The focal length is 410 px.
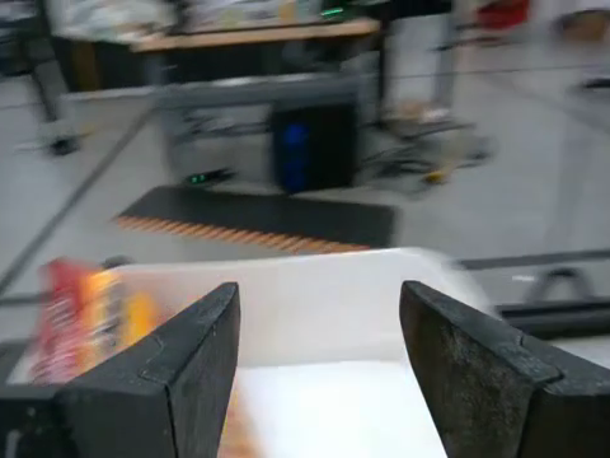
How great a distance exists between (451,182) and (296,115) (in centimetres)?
97.6

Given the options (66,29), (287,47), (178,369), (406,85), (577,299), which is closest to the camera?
(178,369)

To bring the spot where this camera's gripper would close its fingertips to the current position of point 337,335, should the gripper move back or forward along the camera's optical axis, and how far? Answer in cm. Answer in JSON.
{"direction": "forward", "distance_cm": 12.9}

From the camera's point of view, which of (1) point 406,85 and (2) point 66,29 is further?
(2) point 66,29

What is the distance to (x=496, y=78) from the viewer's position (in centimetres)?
434.3

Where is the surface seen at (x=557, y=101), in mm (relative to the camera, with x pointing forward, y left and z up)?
(3668, -2176, 1104)

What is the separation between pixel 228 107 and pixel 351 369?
2.282 meters

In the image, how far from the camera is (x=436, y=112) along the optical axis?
282.3 cm

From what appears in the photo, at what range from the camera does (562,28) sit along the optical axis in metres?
5.143

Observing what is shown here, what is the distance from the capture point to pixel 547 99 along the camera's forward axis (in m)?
3.713

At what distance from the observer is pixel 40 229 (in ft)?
6.812

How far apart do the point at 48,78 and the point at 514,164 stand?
3.247 metres

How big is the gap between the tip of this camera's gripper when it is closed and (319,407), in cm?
14.3

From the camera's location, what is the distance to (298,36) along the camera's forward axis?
210.9 centimetres

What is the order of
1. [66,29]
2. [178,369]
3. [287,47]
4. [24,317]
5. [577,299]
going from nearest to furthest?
[178,369] < [577,299] < [24,317] < [287,47] < [66,29]

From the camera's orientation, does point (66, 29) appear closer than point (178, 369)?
No

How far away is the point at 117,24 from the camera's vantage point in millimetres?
4201

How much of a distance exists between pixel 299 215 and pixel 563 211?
51.26 inches

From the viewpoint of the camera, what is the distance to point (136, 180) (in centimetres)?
258.3

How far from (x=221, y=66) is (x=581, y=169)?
7.180 ft

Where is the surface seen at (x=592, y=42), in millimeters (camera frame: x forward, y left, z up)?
(5149, -3468, 2248)

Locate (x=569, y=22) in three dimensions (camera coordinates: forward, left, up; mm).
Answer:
(4991, -3102, 2424)

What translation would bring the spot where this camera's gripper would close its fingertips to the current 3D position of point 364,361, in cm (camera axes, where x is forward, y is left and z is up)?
(14.3, -3.2, -6.1)

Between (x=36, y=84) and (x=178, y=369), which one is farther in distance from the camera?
(x=36, y=84)

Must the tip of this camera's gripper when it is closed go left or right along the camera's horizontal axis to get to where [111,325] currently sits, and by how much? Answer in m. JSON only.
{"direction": "left", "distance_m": 0.085}

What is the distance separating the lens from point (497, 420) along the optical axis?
2.63 inches

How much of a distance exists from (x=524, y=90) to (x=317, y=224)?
3062 mm
